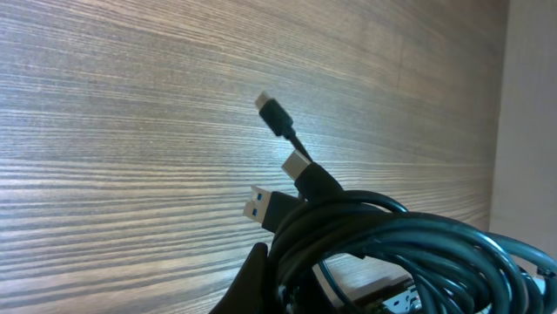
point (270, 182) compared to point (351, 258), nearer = Point (270, 182).
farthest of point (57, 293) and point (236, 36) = Point (236, 36).
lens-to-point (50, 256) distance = 22.9 cm.
